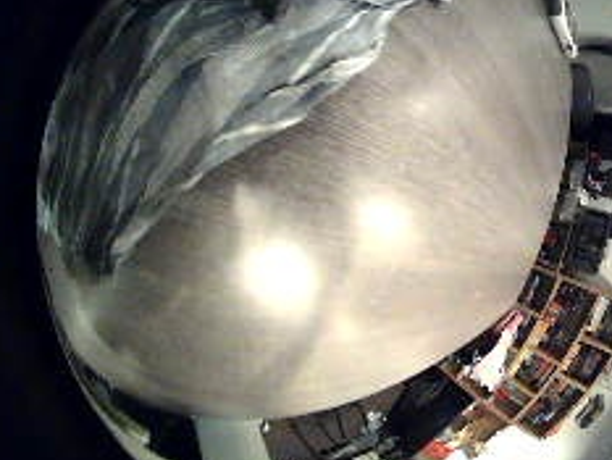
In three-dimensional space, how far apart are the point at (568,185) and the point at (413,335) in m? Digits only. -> 2.147
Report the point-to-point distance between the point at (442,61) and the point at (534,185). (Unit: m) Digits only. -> 0.255
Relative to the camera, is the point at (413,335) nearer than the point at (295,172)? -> nope
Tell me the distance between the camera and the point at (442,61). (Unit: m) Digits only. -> 0.078
